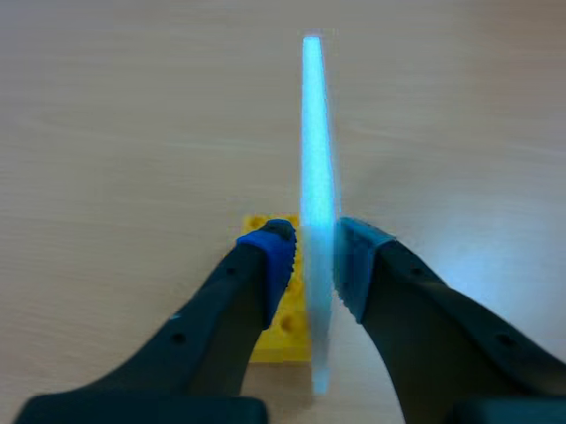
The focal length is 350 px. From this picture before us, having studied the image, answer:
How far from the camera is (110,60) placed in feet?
0.863

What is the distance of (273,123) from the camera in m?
0.226

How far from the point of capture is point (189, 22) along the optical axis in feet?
0.962

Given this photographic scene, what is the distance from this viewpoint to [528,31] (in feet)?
0.953

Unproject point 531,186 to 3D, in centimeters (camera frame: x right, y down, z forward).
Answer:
(14.2, -1.8, 19.9)

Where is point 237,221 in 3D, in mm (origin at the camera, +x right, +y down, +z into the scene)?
(-26, 1, 184)

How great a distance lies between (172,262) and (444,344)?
0.128 metres

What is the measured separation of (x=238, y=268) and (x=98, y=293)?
9.3 cm

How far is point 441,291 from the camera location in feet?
0.302

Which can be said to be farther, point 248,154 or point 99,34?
point 99,34

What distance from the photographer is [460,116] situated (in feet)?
0.760

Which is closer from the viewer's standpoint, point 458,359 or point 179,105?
point 458,359

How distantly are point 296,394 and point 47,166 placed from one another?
0.190m

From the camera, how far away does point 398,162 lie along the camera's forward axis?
0.208 m

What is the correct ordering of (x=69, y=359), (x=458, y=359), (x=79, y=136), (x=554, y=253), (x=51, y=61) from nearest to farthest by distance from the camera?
(x=458, y=359), (x=69, y=359), (x=554, y=253), (x=79, y=136), (x=51, y=61)

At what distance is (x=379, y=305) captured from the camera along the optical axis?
0.379ft

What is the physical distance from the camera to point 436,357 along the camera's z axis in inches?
3.47

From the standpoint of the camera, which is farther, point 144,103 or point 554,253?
point 144,103

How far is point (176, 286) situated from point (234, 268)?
69 millimetres

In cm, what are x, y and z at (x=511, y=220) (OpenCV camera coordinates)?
(12.2, 0.1, 18.6)

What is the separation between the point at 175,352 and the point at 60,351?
4.20 inches

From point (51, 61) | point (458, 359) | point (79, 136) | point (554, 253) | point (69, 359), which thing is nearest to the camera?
point (458, 359)

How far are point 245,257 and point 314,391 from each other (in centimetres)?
6.8
